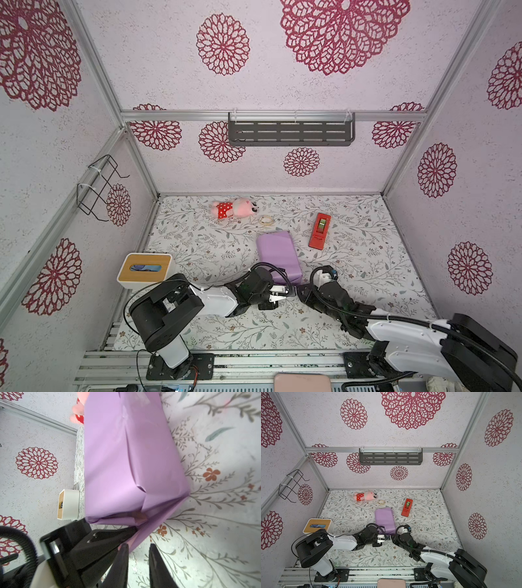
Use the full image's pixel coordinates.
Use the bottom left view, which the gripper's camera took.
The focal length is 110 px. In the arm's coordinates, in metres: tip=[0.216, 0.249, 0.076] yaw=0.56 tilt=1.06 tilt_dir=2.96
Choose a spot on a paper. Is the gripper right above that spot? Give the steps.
Paper: pixel (132, 460)
Where the gripper would land: (178, 537)
Offset right in the image ~ 0.007 m (as if seen from straight overhead; perspective puts the point's pixel left of the landing spot)
Offset up in the image ~ 0.071 m
Image right, in the arm's axes = (cos(yaw), sin(yaw)) = (cos(0.56), sin(0.56)) = (0.847, 0.531)
Image up, in the arm's axes = (-sin(yaw), cos(yaw)) = (-0.531, 0.847)
Move = offset right * image right + offset up * image up = 0.007 * (0.847, 0.531) + 0.071 * (-0.531, 0.847) = (-0.032, 0.064) m
Goal = tip + move = (0.216, 0.249) + (-0.032, 0.064) = (0.184, 0.313) m
Length of the move = sqrt((-0.032)**2 + 0.064**2) = 0.072 m
Lined up (within 0.02 m)? 0.072 >= 0.02, so no
